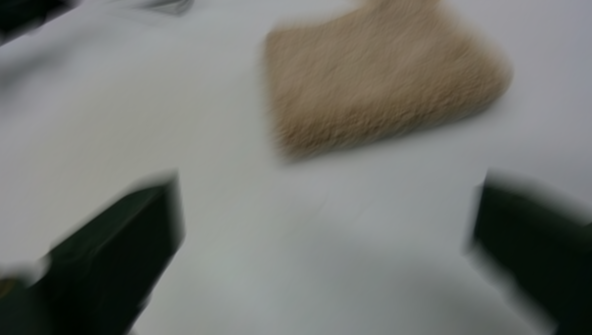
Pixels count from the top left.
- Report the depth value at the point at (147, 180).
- 196 millimeters
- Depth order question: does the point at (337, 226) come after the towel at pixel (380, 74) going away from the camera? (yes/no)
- no
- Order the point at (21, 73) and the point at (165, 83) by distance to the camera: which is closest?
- the point at (165, 83)
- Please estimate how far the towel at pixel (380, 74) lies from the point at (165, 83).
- 191 millimeters
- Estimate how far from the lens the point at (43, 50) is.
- 413 millimeters
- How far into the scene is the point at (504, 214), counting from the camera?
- 76 millimeters
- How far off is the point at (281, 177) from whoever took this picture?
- 169 millimeters
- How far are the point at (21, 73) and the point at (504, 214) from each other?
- 516 millimeters
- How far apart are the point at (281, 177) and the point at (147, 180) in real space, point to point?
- 92 millimeters
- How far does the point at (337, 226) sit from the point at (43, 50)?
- 491 millimeters
